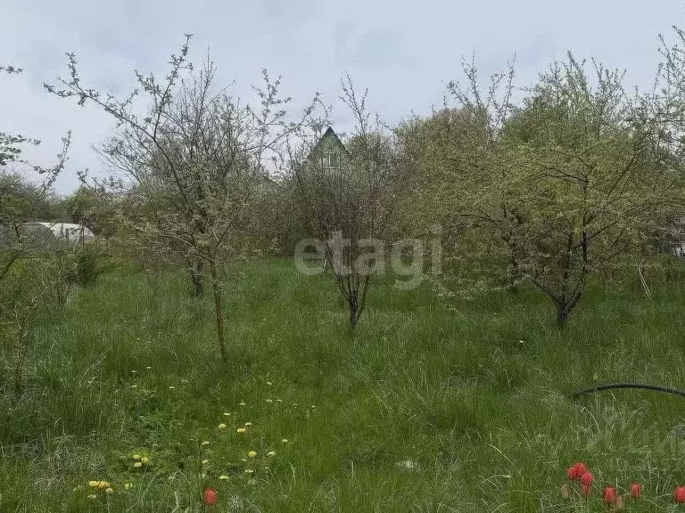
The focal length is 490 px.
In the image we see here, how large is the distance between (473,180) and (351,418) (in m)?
3.42

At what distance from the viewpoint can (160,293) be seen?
7335 mm

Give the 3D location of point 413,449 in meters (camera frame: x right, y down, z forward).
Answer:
(0.42, 1.14, 2.90)

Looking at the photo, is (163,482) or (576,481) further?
(163,482)

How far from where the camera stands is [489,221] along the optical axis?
542 centimetres

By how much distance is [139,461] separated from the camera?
2.82 metres

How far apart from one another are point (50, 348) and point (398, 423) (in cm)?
292

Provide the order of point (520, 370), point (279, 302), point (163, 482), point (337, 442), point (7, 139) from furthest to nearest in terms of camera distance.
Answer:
point (279, 302)
point (7, 139)
point (520, 370)
point (337, 442)
point (163, 482)

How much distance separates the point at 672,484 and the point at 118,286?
26.1 feet

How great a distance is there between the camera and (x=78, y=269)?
8433 mm

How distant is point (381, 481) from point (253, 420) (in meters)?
1.27

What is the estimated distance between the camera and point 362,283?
26.2ft

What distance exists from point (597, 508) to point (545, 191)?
3.55 meters

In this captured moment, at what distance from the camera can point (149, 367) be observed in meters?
4.13

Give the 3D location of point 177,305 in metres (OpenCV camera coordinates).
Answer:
(-2.05, 0.61, 6.31)

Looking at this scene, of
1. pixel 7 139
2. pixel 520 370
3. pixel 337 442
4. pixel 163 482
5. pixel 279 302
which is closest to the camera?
pixel 163 482

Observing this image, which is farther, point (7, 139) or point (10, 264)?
point (7, 139)

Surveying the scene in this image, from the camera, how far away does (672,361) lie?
149 inches

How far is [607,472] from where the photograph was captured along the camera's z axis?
2.23 m

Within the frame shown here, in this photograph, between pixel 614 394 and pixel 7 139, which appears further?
pixel 7 139

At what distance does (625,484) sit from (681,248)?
5383mm

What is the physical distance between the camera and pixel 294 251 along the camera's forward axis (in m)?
12.3

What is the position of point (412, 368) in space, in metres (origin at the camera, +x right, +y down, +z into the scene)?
(0.59, 0.94, 4.13)
